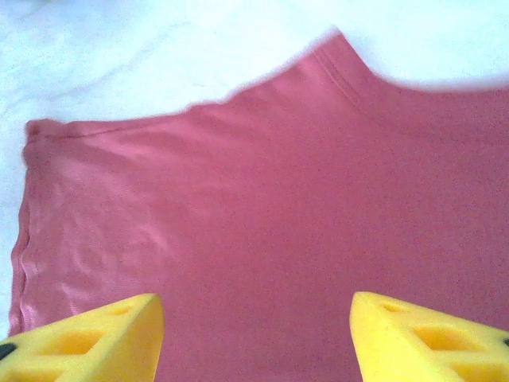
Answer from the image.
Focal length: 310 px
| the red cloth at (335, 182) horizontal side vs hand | right |
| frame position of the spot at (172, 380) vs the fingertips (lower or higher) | lower |
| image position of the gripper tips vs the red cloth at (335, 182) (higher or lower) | lower |
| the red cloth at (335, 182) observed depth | 19.7 cm |
